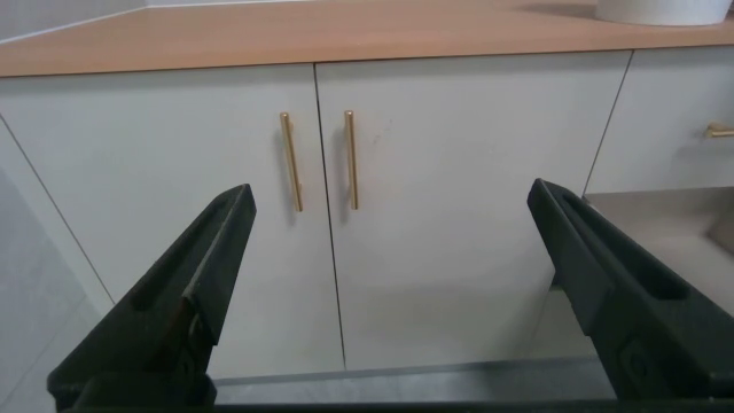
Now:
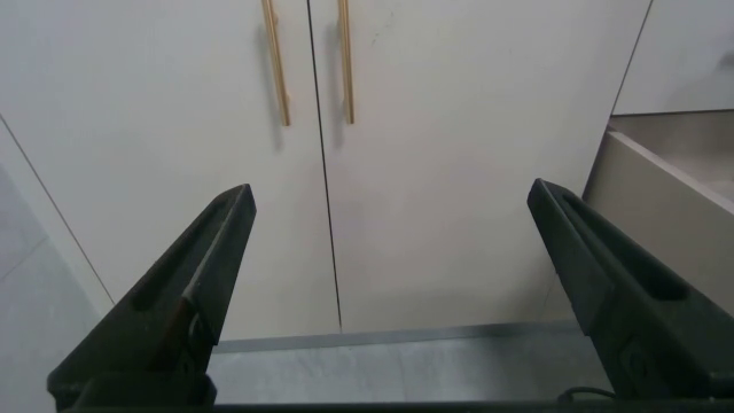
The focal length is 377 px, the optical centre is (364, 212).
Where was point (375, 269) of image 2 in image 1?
[376, 317]
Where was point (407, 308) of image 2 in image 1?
[406, 348]
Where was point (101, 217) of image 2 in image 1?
[133, 280]
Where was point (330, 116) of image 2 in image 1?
[337, 198]
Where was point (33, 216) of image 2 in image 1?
[74, 279]
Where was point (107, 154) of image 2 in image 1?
[141, 230]
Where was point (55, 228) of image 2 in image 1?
[92, 289]
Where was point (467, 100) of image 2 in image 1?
[457, 183]
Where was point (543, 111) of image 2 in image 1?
[524, 190]
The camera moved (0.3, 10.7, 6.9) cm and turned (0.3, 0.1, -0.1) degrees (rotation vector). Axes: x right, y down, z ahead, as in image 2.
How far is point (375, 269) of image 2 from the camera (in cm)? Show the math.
Same point in image 1: (376, 317)
Lens distortion: small
Without the rotation = (376, 317) rotated by (-0.3, -0.1, 0.1) degrees = (375, 319)
Disparity in y = 319 - 269 = 50 px
Pixels from centre = 319 - 212 = 107 px
Depth = (focal length × move down - pixels from centre × move ahead) / disparity = (377 × 10.7 - 107 × 6.9) / 50 = (4033.9 - 738.3) / 50 = 3295.6 / 50 = 65.9 cm
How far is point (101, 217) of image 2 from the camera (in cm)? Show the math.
Same point in image 1: (133, 280)
Lens distortion: small
Without the rotation = (133, 280) rotated by (-0.3, -0.1, 0.1) degrees = (132, 282)
Disparity in y = 282 - 217 = 65 px
Pixels from centre = 282 - 212 = 70 px
Depth = (focal length × move down - pixels from centre × move ahead) / disparity = (377 × 10.7 - 70 × 6.9) / 65 = (4033.9 - 483) / 65 = 3550.9 / 65 = 54.6 cm
